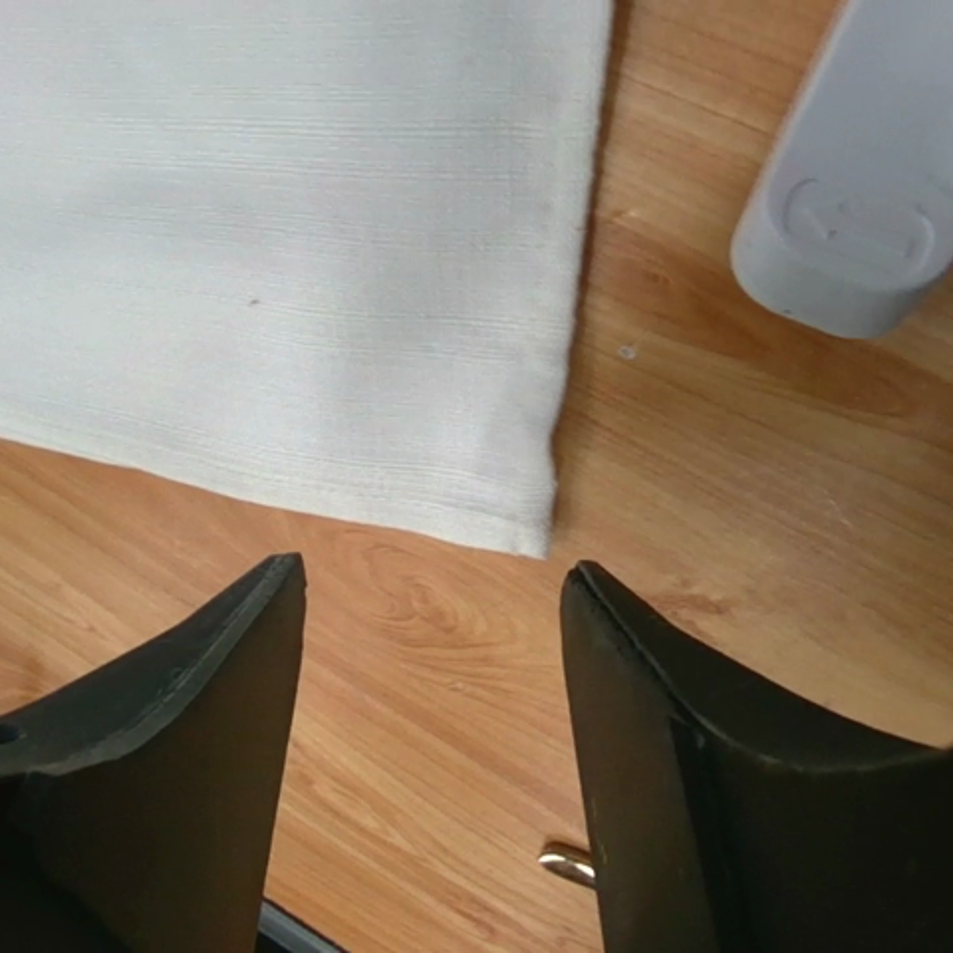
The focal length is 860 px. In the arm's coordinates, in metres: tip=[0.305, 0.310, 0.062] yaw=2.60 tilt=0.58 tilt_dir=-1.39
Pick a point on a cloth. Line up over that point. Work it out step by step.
Cloth: pixel (163, 237)
Going straight down, the gripper lands at: (518, 460)
Error right in the picture ≈ -0.090 m
Error up in the picture ≈ 0.043 m
Picture right, in the arm's axes = (cos(yaw), sin(yaw)) = (cos(2.60), sin(2.60)) = (-0.857, 0.516)
Picture up, in the arm's axes = (-sin(yaw), cos(yaw)) = (-0.516, -0.857)
Move = error right · picture right + error up · picture up = -0.090 · (-0.857, 0.516) + 0.043 · (-0.516, -0.857) = (0.055, -0.083) m
Goal = tip + move = (0.305, 0.310) + (0.055, -0.083) = (0.360, 0.227) m
Length of the move = √(0.055² + (-0.083)²) = 0.100 m
Lined up to begin with (within 0.02 m)? 0.100 ≥ 0.02, so no
